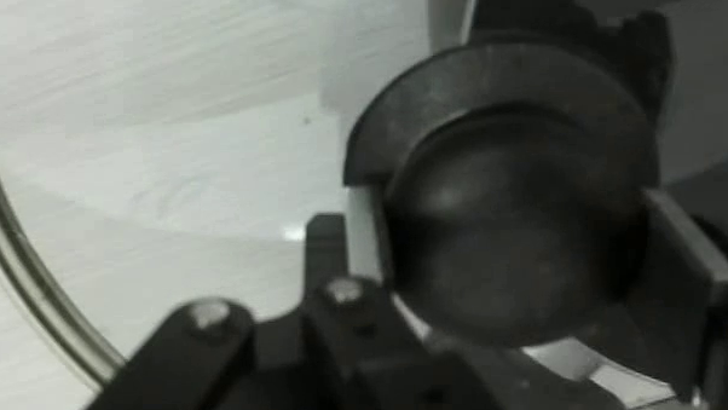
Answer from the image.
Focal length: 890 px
### Are the camera and the surface at (467, 65) less than 3 inches apart? True or false?
False

### Depth of the surface at (352, 35) minus depth of the surface at (460, 292), in inches?
Roughly 7.4 inches farther from the camera.

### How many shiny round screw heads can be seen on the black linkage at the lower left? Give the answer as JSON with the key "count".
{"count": 2}

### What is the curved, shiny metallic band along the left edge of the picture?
Probably the rim of a lid

### From this vantage point, how far off is the black knob at (516, 229), in inches?
I'd say 5.8 inches.

### Along the viewing direction, how far away is the surface at (357, 180), in inches?
6.3 inches.

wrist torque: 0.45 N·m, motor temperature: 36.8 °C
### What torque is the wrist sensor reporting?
0.45 N·m

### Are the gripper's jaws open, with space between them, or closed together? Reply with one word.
Open

